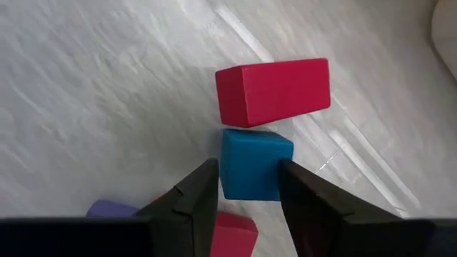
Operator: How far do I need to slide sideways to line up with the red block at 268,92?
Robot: Right: 0.6 centimeters
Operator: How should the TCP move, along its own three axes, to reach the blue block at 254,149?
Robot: Right: 0.1 centimeters; up: 1.2 centimeters; back: 0.6 centimeters
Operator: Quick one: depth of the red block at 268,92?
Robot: 9.7 centimeters
